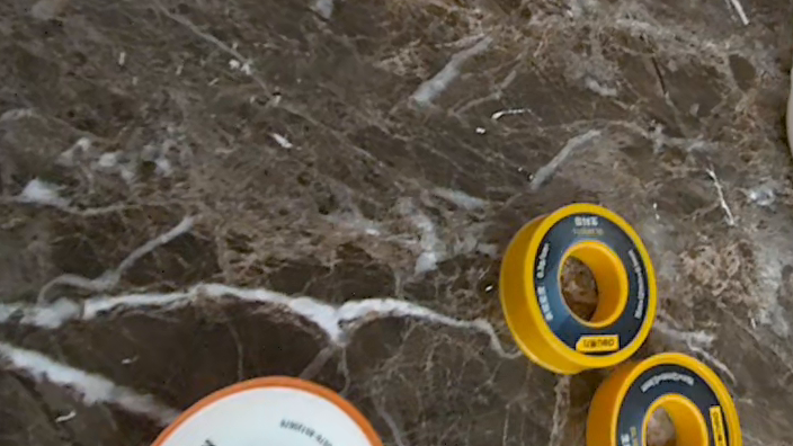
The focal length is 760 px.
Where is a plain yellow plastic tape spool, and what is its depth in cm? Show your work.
Location: (580, 232)
Edges: (503, 307), (652, 270)
Apparent size = sqrt((652 - 503)^2 + (307 - 270)^2) = 154 px
Real size ≈ 5.8 cm
Distance = focal length * real size / apparent size = 760 * 5.8 / 154 = 28.6 cm
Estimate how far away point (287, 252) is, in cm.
24.4
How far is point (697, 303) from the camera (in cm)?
30.7
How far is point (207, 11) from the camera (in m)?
0.251
